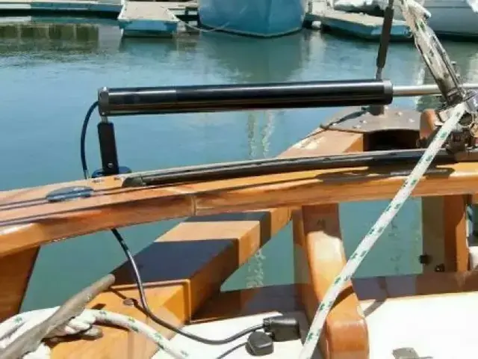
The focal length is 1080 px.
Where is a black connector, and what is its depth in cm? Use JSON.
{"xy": [282, 328], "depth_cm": 159.6}
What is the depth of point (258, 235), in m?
1.812
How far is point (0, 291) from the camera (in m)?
1.533
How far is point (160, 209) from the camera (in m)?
1.548
